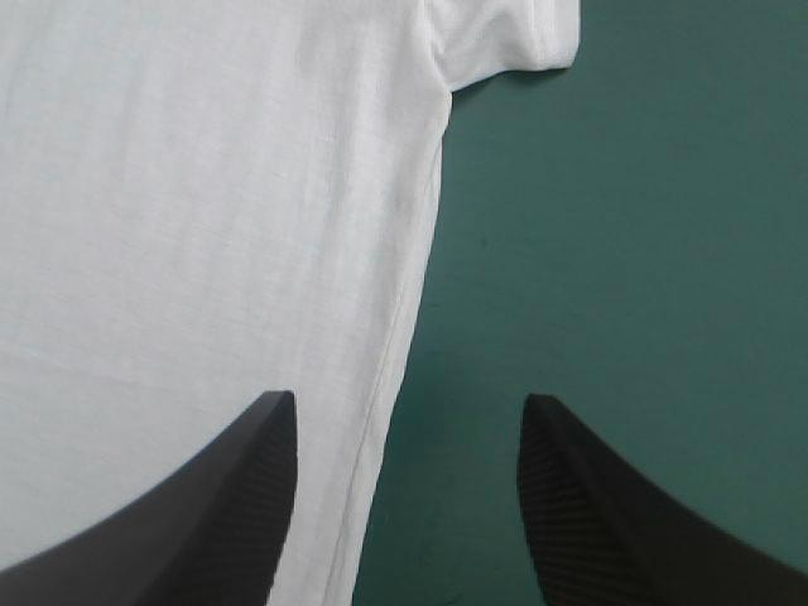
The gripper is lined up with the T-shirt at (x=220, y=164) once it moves 8.3 cm left and 2.1 cm up.
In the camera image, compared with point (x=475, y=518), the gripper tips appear higher.
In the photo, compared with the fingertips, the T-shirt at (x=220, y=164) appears higher.
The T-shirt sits 27.7 cm from the camera.
